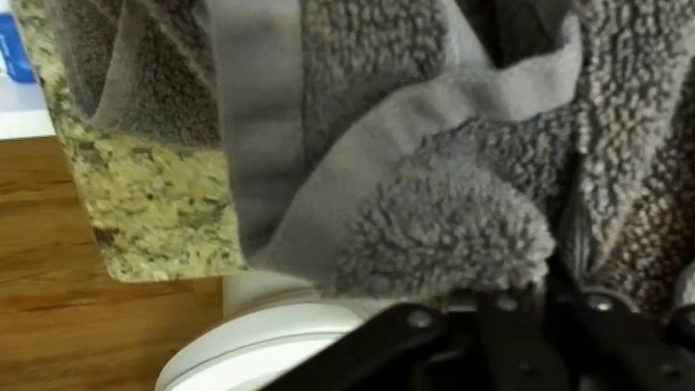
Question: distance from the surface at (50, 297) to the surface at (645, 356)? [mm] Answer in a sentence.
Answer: The surface at (645, 356) lies at a distance from the surface at (50, 297) of about 1651 mm.

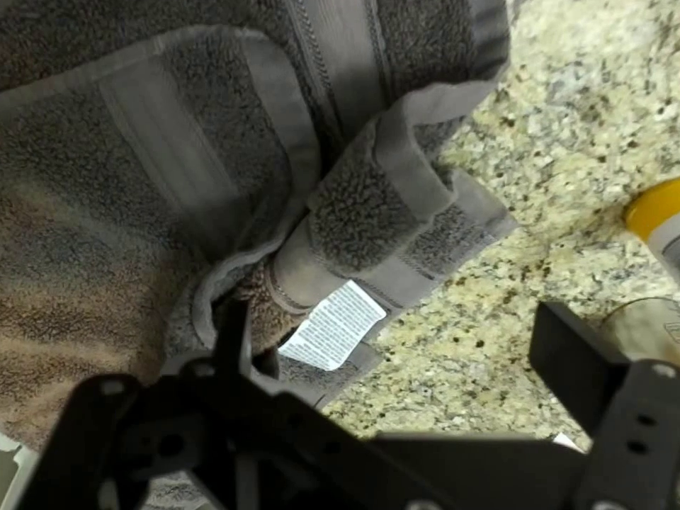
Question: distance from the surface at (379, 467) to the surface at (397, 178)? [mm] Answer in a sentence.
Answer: The surface at (397, 178) lies at a distance from the surface at (379, 467) of about 143 mm.

